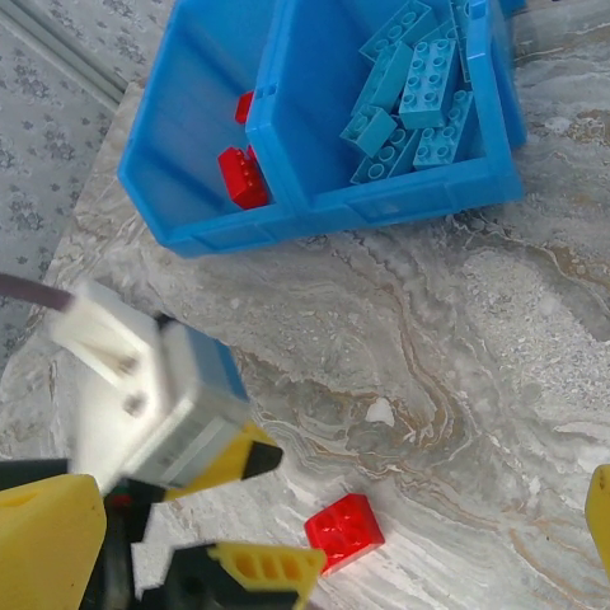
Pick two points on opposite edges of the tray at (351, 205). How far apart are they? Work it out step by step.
Physical size ≈ 31.7 cm
Edges: (132, 127), (524, 127)
Size in pixels = 524 − 132 = 392 px
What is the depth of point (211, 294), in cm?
46.5
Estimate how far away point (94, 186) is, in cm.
66.8
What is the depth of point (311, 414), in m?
0.360
